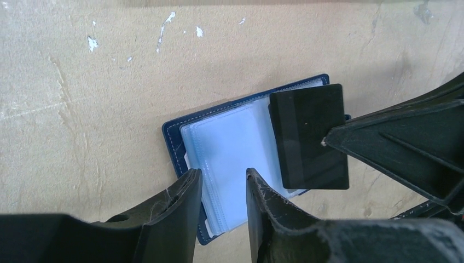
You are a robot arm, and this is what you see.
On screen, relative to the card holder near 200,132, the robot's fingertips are lower.
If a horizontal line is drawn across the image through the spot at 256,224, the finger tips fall above it.
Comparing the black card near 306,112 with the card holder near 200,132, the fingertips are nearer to the card holder.
